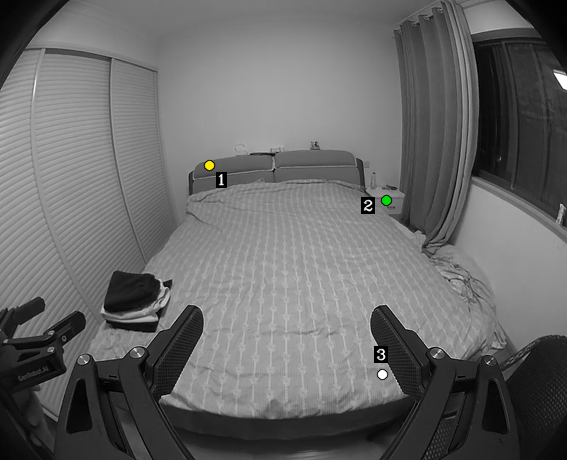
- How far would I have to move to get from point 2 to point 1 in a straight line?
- distance from point 2 to point 1 is roughly 6 ft
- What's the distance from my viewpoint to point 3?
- Point 3 is at a depth of 2 ft.
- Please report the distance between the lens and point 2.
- The range from the camera to point 2 is 7 ft.
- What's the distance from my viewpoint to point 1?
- Relative to the camera, point 1 sits at a depth of 7 ft.
